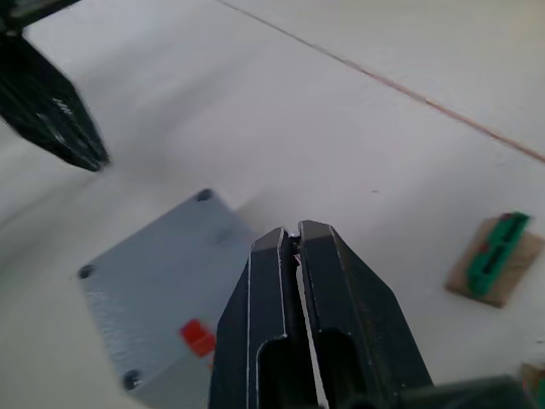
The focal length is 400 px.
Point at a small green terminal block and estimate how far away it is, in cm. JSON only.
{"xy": [505, 235], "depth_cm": 18.4}
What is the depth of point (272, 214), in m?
0.23
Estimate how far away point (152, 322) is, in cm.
14.0
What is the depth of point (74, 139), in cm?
18.5
